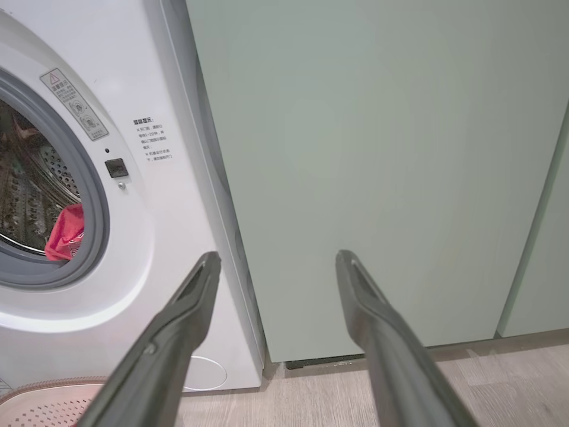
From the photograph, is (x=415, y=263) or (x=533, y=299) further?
(x=533, y=299)

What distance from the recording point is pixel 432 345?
53.8 centimetres

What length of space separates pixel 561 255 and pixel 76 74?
0.71 metres

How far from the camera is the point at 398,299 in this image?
0.48 metres

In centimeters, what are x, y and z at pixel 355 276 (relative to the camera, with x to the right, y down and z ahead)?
(2.3, 2.1, 9.5)

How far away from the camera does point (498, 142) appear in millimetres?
369

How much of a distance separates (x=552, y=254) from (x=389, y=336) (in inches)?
21.57

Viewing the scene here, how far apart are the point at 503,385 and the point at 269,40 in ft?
2.34

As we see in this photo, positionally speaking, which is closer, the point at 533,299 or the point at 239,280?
the point at 239,280

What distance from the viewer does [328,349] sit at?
0.53 m

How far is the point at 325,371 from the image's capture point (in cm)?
61.0

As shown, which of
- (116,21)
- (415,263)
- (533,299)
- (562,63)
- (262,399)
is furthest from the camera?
(262,399)

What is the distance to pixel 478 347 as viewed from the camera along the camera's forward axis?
2.023ft

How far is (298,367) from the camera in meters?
0.62

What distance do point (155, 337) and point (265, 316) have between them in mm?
442

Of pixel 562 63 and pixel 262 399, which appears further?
pixel 262 399

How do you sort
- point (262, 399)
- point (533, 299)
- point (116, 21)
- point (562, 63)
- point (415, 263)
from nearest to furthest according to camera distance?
point (116, 21), point (562, 63), point (415, 263), point (533, 299), point (262, 399)

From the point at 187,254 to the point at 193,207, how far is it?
0.08m

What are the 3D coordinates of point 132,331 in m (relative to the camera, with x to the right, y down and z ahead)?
(-0.262, 0.204, 0.476)

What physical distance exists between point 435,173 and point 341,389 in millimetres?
461

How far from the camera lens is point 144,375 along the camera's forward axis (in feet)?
0.19

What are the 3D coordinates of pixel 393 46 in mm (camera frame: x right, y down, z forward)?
(115, -175, 319)

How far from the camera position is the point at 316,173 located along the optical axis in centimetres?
37.7
